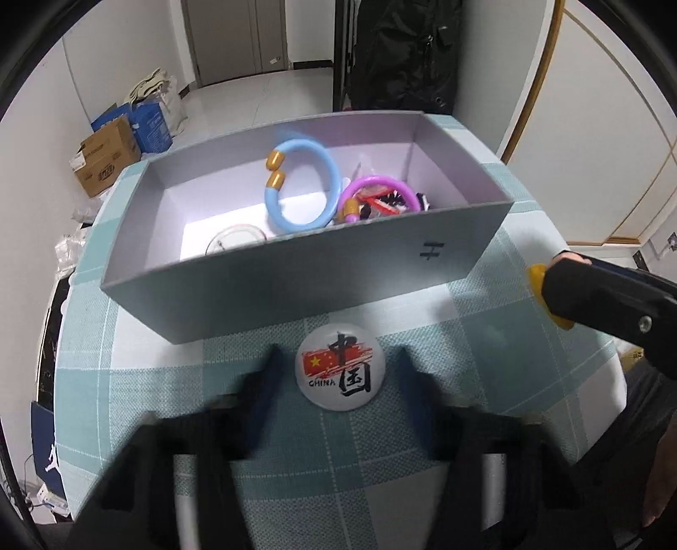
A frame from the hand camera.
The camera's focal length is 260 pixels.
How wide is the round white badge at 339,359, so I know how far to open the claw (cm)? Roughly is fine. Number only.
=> 4
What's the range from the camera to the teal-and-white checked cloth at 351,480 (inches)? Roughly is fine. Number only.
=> 4
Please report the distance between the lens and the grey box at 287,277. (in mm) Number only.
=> 99
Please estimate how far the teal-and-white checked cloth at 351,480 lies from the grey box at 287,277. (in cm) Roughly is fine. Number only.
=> 9
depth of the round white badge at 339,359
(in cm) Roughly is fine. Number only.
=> 11
